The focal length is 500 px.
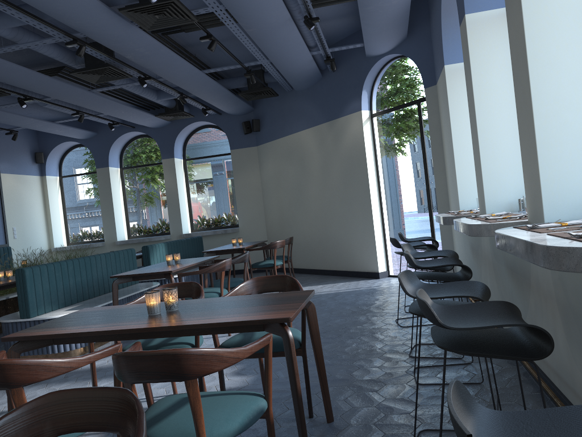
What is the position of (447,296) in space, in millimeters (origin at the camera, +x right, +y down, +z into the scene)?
(680, 340, 2190)

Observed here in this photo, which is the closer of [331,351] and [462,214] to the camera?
[331,351]

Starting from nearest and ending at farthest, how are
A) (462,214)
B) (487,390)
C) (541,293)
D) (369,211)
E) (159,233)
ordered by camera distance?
(541,293) < (487,390) < (462,214) < (369,211) < (159,233)

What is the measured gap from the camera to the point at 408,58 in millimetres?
7345

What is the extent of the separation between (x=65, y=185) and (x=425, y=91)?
9052 millimetres

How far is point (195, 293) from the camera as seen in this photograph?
3.55 metres

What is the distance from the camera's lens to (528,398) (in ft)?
9.43

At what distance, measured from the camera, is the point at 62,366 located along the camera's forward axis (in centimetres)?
194

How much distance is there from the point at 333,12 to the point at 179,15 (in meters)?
2.60

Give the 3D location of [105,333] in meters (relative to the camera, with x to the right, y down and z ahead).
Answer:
(-0.86, 0.53, 2.32)

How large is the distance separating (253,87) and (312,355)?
600 centimetres

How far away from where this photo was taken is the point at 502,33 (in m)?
4.16

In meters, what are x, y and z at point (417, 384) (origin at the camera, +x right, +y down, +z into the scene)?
(0.61, 0.80, 2.44)

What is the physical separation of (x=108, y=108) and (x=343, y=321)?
6.05 m

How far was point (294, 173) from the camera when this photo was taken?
968 cm

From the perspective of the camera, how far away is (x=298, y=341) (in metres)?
2.94

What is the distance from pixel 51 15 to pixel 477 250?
4.82 meters

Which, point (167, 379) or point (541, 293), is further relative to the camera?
point (541, 293)

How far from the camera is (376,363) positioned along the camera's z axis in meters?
3.80

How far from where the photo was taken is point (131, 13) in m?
5.07

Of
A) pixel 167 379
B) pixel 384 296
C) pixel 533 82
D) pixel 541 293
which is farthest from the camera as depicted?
pixel 384 296

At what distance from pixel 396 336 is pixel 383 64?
470 centimetres

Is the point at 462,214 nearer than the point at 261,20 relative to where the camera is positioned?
Yes
